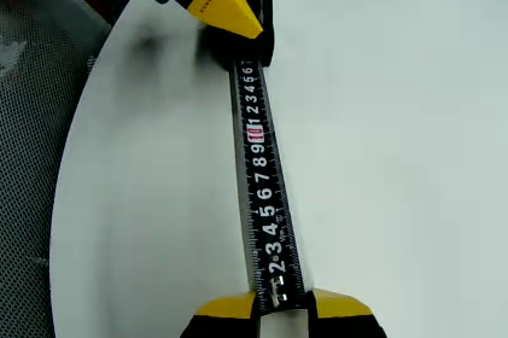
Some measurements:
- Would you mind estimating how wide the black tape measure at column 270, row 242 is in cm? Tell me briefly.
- Maybe 2.5cm.
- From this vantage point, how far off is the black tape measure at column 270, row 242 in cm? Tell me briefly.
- Close to 12.7cm.
